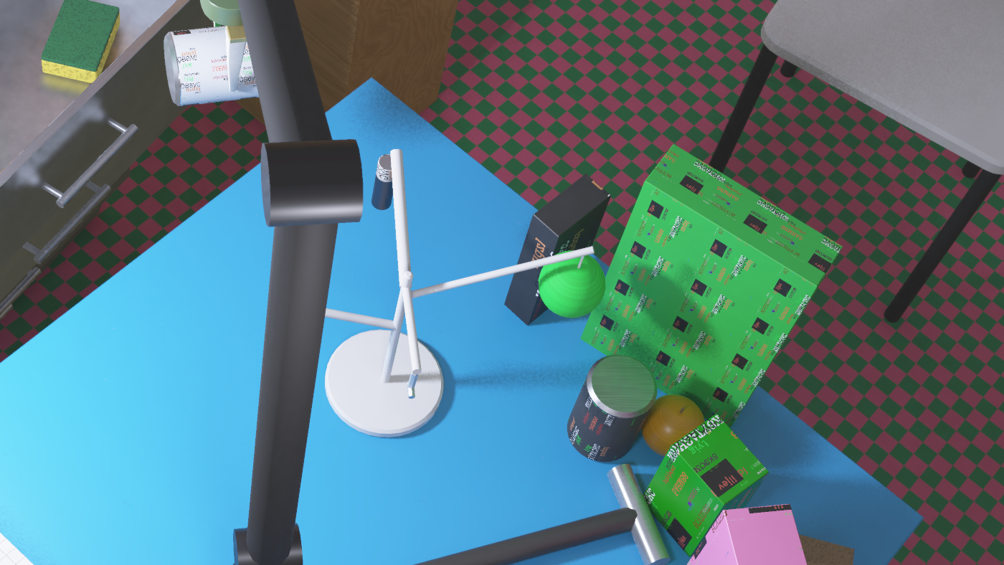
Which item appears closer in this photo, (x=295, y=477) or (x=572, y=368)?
(x=295, y=477)

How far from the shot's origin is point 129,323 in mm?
1767

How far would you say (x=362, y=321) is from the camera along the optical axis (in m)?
1.651

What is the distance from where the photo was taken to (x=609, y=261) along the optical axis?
280.8cm

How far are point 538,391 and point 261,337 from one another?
0.304 m

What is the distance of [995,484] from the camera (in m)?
2.700

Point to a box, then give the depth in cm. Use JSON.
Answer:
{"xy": [703, 482], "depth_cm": 163.3}

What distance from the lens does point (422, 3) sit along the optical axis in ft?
8.541

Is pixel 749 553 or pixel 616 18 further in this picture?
pixel 616 18

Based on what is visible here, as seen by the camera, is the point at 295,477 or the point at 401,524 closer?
the point at 295,477

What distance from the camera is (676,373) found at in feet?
5.881

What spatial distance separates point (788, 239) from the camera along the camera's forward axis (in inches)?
62.63

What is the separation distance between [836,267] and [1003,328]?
1.001 ft

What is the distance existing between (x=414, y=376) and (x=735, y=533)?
0.329 m

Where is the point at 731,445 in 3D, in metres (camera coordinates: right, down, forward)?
(0.228, 0.163, 1.659)

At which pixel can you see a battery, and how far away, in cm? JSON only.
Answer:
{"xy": [383, 184], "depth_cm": 169.1}

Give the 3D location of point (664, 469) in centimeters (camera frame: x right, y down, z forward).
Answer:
(16.4, 19.0, 168.3)

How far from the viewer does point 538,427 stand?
178.2 cm

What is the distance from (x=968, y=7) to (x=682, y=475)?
1.273 meters
